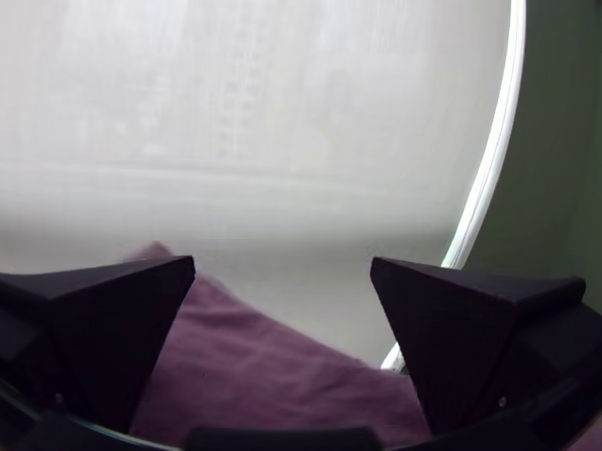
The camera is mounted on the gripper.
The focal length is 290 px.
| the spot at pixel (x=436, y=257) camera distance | 53.0 centimeters |
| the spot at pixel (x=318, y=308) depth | 45.9 centimeters |
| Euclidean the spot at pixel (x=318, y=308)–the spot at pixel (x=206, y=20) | 43.0 centimeters |
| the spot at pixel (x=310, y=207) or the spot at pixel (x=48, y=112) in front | The spot at pixel (x=48, y=112) |
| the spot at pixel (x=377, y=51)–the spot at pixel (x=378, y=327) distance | 51.3 centimeters |
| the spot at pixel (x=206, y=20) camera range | 21.2 centimeters |
